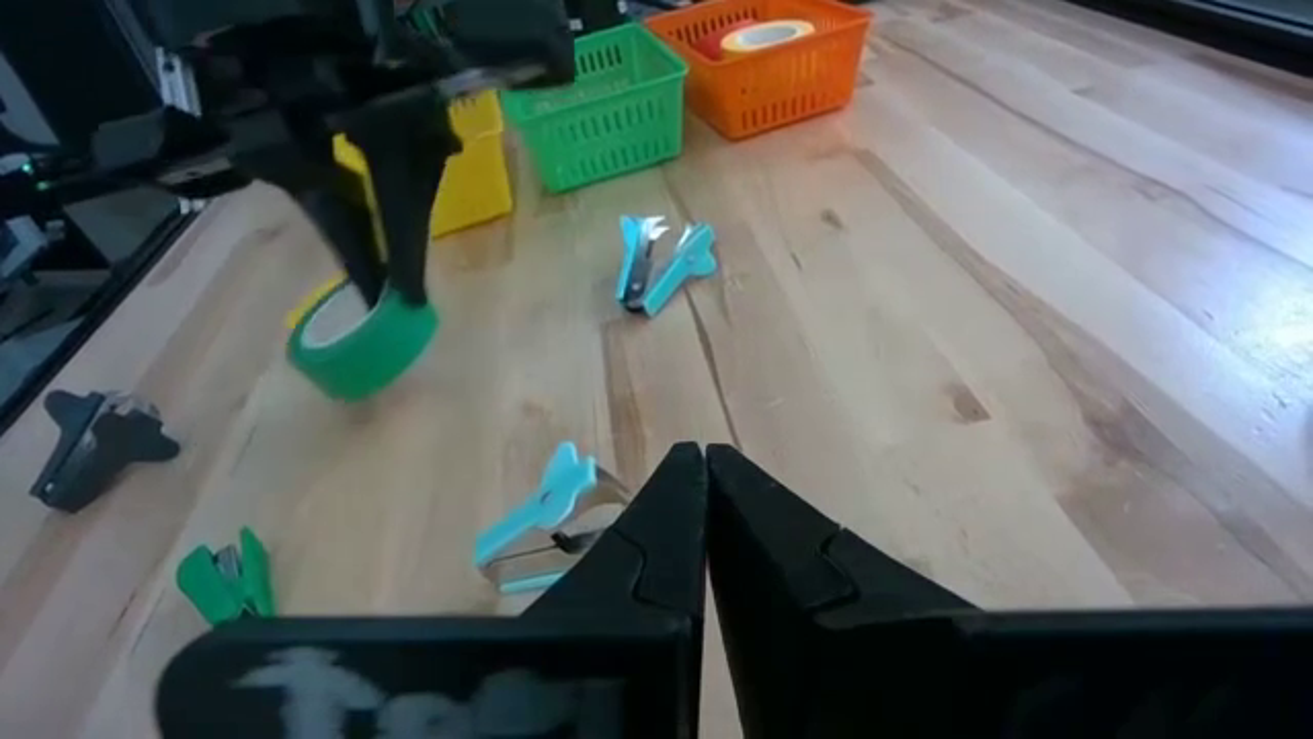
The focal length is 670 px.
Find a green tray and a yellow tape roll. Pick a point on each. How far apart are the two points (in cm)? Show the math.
Green tray: at (600, 126), depth ≈ 40.1 cm
Yellow tape roll: at (768, 33), depth ≈ 43.3 cm
Gap across the image ≈ 12.9 cm
Depth gap = 43.3 − 40.1 = 3.2 cm
Straight-line distance = √(gap across the image² + depth gap²) = √(12.9² + 3.2²) = 13.3 cm
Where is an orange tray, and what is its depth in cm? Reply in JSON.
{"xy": [776, 85], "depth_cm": 41.3}
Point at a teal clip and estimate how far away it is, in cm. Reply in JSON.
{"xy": [530, 547], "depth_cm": 19.3}
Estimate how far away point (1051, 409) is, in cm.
22.5
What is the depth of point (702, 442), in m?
0.245
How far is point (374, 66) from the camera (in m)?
0.238
